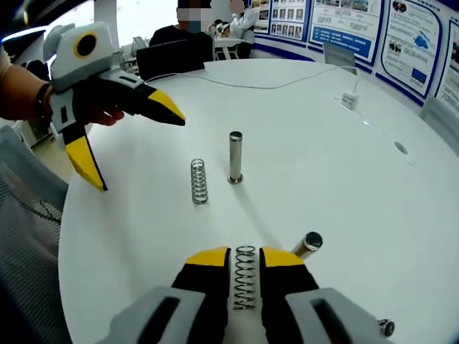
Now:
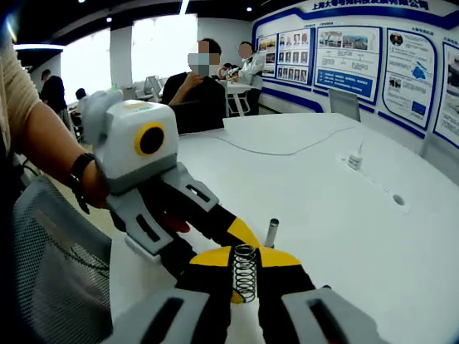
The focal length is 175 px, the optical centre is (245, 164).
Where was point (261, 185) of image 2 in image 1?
[236, 113]
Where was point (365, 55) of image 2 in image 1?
[365, 16]
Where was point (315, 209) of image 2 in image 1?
[302, 139]
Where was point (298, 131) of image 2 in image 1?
[286, 72]
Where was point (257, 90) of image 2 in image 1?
[248, 44]
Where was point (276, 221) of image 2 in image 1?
[239, 134]
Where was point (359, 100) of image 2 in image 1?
[356, 60]
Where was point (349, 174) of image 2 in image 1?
[343, 112]
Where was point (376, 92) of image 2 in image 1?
[374, 53]
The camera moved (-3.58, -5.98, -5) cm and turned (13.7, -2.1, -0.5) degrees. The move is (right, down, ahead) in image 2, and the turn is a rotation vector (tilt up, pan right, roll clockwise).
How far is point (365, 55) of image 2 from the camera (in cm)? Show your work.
Same point in image 1: (365, 16)
Lens distortion: too large to triangulate
Estimated depth: about 152.5 cm
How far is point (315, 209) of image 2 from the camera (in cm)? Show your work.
Same point in image 1: (302, 139)
Lens distortion: too large to triangulate
Estimated depth: about 29.8 cm
